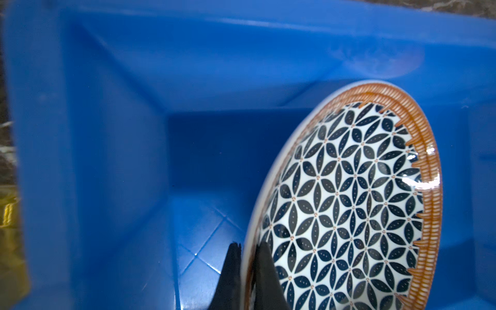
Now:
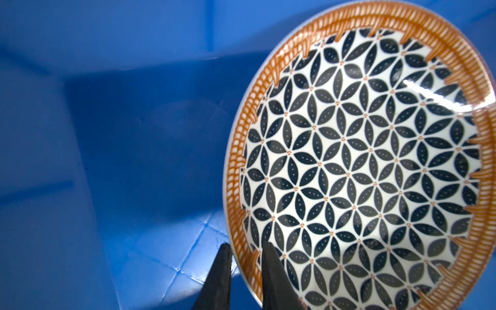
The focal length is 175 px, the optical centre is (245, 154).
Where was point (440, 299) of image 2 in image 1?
out of view
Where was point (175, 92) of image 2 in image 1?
[244, 140]
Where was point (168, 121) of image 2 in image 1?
[236, 161]
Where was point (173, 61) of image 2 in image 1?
[247, 115]
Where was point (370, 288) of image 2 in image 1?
out of view
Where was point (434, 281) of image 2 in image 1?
out of view
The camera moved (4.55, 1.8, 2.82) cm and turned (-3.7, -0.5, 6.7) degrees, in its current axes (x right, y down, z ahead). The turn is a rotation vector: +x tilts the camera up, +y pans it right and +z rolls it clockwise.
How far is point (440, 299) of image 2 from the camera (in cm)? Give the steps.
Match in image 1: out of view, so can't triangulate
Depth ≈ 12.4 cm
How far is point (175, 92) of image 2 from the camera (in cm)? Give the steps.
Match in image 1: (244, 140)
Lens distortion: small
Without the rotation = (244, 140) rotated by (3.7, 0.5, -6.7) degrees = (243, 129)
Shift in x = 243 − 175 = 68 px
Pixels from centre = 243 − 245 = -2 px
Depth = (focal length × move right − pixels from centre × move ahead) / shift = (175 × 4.55 − (-2) × 2.82) / 68 = (796.25 − (-5.64)) / 68 = 801.89 / 68 = 11.8 cm
